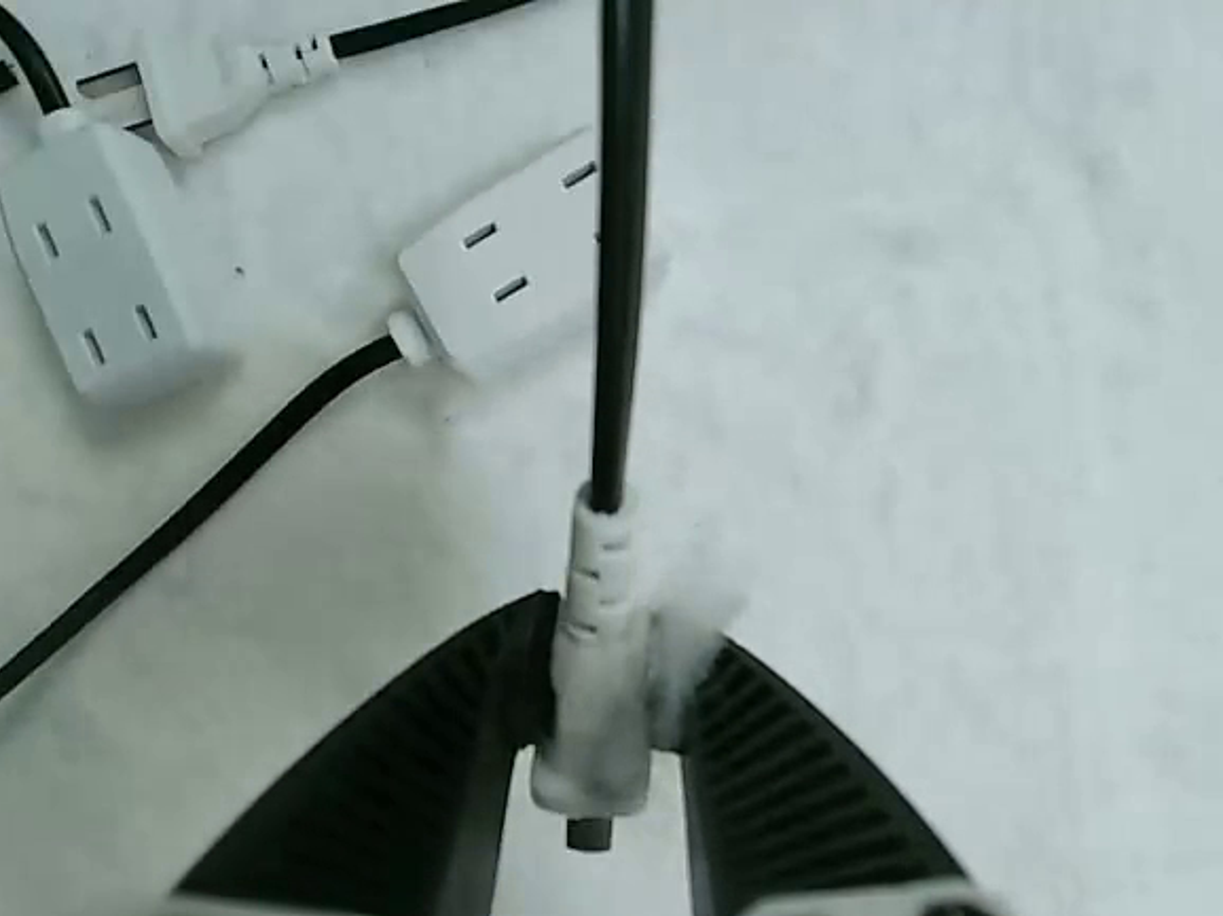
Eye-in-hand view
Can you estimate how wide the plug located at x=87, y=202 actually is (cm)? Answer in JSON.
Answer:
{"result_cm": 3.0}
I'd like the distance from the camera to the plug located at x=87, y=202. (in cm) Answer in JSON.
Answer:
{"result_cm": 18.0}
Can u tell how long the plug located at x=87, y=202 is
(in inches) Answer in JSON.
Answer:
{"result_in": 2.3}
